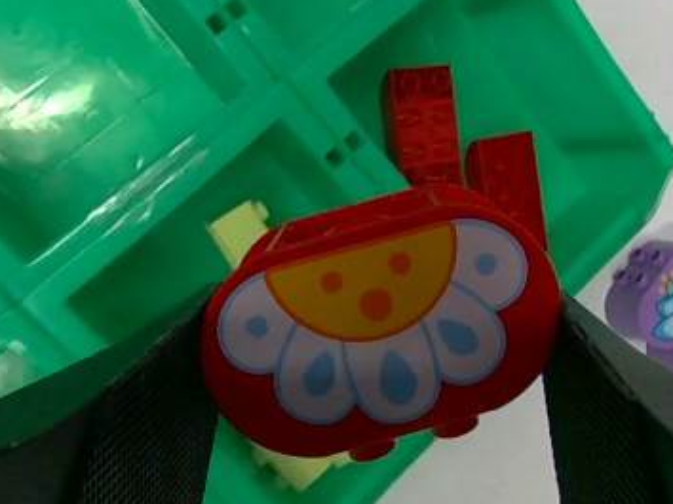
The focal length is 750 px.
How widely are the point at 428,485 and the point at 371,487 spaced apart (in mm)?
64

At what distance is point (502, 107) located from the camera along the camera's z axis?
1.254ft

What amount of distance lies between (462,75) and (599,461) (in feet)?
0.99

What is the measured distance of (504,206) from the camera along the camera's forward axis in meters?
0.36

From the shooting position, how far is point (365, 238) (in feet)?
0.41

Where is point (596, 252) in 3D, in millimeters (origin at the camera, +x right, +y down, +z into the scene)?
(129, 0, 359)

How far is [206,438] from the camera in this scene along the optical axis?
0.13 m

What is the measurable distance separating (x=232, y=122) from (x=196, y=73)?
0.08 meters

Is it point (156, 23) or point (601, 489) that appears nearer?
point (601, 489)

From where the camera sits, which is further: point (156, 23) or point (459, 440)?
point (459, 440)

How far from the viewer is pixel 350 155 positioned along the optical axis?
0.28 meters

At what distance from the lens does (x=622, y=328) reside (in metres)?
0.40

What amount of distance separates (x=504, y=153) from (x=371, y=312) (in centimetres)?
25.5

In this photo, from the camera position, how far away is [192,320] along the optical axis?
5.03 inches

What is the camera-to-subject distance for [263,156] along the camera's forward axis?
35.1 centimetres

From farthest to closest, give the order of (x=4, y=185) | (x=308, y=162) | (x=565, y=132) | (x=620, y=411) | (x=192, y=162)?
(x=565, y=132) > (x=4, y=185) > (x=308, y=162) > (x=192, y=162) > (x=620, y=411)

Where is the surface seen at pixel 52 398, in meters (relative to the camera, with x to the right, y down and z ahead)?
(-0.034, 0.018, 0.095)

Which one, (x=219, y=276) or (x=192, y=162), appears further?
(x=219, y=276)

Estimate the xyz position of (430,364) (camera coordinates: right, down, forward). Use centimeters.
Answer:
(1.6, 1.9, 12.7)

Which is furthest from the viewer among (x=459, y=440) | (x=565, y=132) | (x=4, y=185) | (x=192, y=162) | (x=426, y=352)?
(x=459, y=440)

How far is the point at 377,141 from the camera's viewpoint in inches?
14.34

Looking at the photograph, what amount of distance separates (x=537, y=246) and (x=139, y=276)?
0.821 feet

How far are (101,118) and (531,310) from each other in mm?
264
